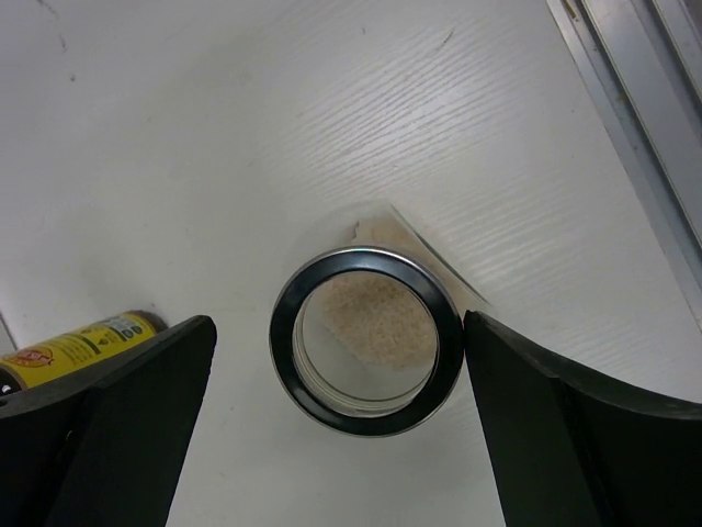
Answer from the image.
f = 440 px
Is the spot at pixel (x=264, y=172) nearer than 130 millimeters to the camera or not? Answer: No
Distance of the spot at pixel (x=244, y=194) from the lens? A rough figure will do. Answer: About 261 millimeters
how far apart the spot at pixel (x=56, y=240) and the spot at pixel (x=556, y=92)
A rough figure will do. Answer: About 321 millimeters
